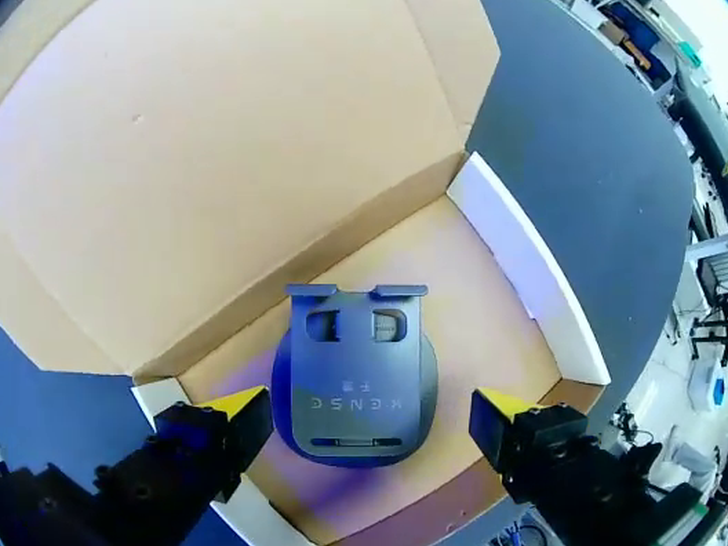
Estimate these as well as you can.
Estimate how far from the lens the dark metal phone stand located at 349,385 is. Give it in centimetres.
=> 11.2 centimetres
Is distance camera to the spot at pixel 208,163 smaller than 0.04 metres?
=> no
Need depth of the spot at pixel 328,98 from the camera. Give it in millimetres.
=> 84 millimetres
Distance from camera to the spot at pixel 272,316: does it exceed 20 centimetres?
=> no
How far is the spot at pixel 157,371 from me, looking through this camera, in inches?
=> 4.2 inches
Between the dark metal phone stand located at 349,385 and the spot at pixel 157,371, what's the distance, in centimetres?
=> 9.1 centimetres
